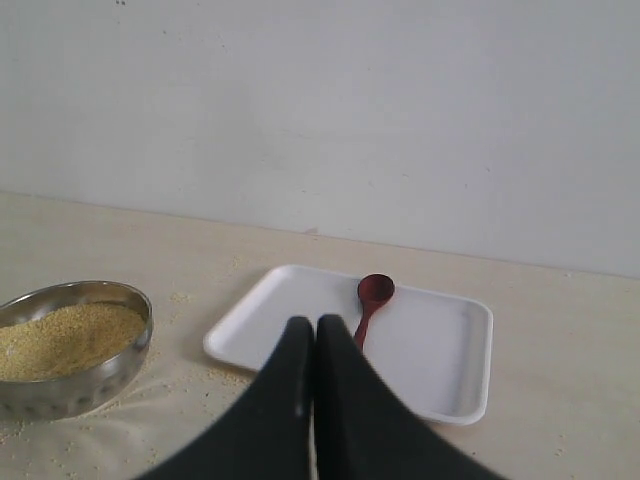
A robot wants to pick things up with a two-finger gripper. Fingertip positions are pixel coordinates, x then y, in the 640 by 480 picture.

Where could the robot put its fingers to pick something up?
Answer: [[350, 291], [394, 309]]

